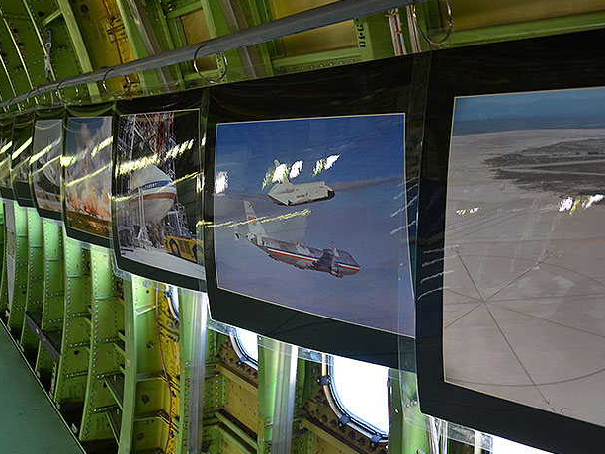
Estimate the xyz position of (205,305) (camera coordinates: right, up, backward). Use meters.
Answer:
(-0.80, -0.64, -4.66)

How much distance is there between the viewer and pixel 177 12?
4.68 meters

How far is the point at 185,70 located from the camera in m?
4.82

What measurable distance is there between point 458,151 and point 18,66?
9710mm

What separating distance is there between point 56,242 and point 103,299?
8.82 feet

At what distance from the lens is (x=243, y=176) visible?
2876 millimetres

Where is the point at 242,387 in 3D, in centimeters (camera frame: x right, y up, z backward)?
(-52, -141, -501)

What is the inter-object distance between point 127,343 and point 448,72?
540 centimetres

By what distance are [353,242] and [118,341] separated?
19.7 ft

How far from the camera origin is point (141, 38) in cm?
496

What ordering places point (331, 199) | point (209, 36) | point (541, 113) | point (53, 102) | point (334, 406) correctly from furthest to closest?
point (53, 102) > point (209, 36) > point (334, 406) > point (331, 199) > point (541, 113)

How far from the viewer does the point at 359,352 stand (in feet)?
7.73

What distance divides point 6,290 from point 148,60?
10066mm

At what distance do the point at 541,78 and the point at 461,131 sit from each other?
0.28 m

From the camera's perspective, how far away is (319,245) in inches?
96.6

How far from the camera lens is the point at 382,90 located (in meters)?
2.13

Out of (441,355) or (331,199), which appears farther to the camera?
(331,199)

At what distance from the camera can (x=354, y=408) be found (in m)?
3.73

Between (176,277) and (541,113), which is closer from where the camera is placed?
(541,113)

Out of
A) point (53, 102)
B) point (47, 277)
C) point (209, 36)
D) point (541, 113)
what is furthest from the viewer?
point (47, 277)

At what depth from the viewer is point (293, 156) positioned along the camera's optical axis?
2.54m

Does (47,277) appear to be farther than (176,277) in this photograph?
Yes

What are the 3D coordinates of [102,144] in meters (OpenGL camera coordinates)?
(-1.63, 0.67, -4.64)
